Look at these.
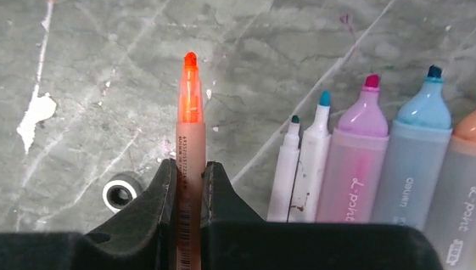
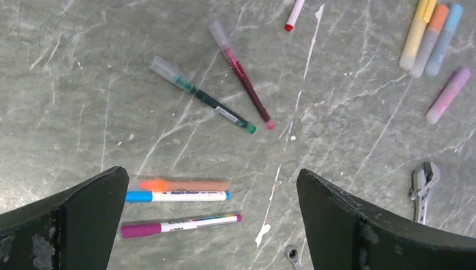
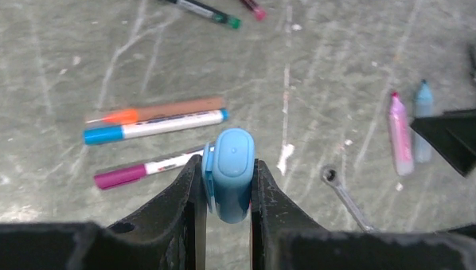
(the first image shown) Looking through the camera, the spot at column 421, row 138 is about 0.160 m away.
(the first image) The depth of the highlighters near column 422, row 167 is 0.163 m.
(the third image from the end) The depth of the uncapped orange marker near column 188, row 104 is 0.132 m.
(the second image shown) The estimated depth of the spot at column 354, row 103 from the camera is 0.439 m.
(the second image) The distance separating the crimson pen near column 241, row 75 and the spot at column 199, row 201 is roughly 0.152 m.
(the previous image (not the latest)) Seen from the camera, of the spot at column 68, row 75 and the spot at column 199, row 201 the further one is the spot at column 199, row 201.
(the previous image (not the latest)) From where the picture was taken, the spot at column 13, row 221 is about 0.076 m away.
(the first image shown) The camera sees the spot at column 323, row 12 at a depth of 0.160 m.
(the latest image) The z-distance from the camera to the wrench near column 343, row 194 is 0.393 m.
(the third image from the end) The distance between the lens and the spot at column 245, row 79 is 0.170 m.
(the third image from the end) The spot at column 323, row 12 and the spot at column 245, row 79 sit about 0.044 m from each other.
